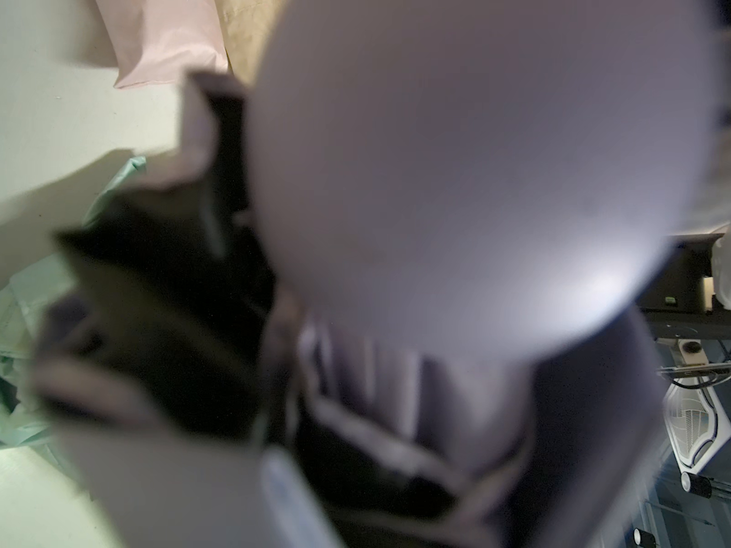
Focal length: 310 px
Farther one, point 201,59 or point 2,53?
point 201,59
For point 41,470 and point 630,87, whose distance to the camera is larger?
point 41,470
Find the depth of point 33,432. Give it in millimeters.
127
